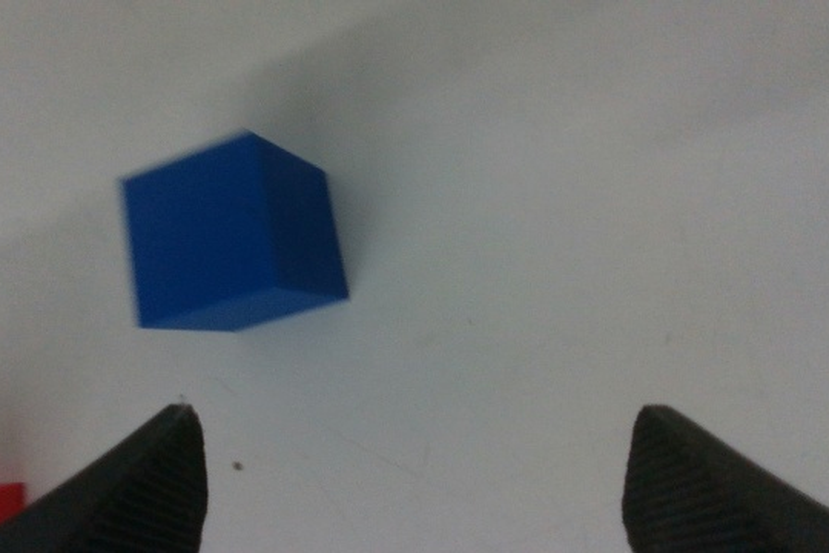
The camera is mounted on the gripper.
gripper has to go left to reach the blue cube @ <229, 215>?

Yes

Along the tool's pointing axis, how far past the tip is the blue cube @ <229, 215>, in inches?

3.9

